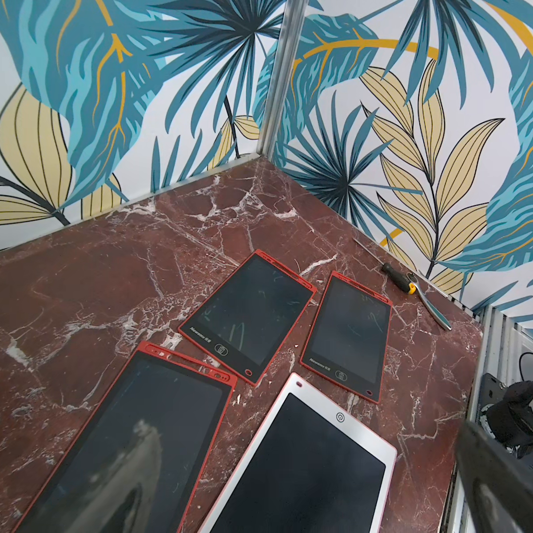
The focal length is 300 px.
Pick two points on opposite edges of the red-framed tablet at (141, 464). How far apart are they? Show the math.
True span ≈ 14.5 cm
Opposite edges: (84, 425), (190, 498)
Span in pixels = √((190 - 84)² + (498 - 425)²) = 129 px
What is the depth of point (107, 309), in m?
0.435
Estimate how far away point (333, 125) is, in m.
0.758
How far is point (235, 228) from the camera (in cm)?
62.9
